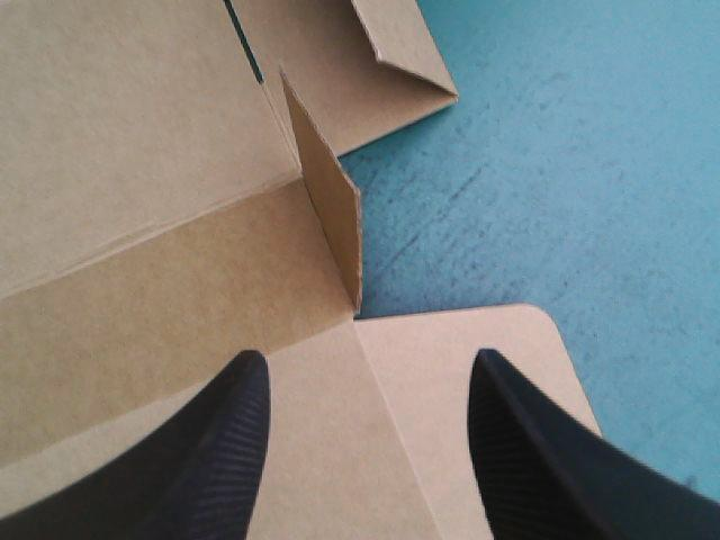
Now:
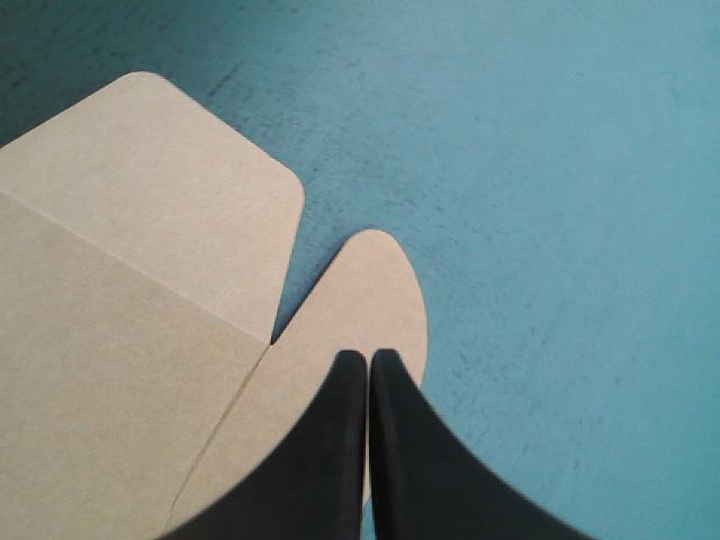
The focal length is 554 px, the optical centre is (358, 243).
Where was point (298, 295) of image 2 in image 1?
hidden
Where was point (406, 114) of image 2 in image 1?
[672, 226]
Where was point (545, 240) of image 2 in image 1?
out of view
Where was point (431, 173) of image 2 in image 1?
[702, 296]
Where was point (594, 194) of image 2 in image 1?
out of view
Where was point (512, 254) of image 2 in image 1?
out of view
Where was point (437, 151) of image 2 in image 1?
[709, 270]
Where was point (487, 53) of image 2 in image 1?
out of view
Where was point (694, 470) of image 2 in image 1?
out of view
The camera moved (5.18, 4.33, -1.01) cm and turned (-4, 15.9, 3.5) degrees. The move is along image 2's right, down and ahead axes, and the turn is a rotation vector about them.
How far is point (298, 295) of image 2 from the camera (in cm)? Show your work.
Same point in image 1: hidden, so can't triangulate
Depth ≈ 34.1 cm
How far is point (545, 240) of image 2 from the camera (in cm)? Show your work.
Same point in image 1: out of view, so can't triangulate
Depth ≈ 38.1 cm
